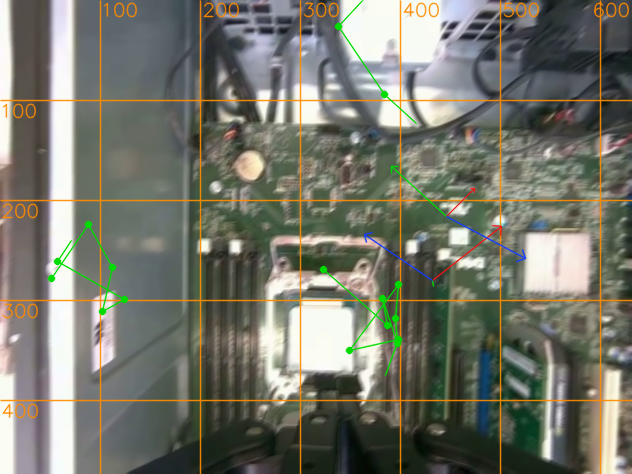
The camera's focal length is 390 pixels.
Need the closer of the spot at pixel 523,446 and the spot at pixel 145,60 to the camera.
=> The spot at pixel 145,60.
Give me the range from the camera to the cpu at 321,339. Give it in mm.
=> Roughly 268 millimeters.
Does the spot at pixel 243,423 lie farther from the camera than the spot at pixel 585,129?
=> No.
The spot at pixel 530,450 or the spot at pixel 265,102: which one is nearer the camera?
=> The spot at pixel 530,450.
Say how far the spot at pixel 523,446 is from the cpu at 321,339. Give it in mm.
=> Roughly 135 millimeters.
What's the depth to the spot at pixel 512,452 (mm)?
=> Roughly 92 millimeters.
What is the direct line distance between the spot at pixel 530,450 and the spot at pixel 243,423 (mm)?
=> Roughly 190 millimeters.
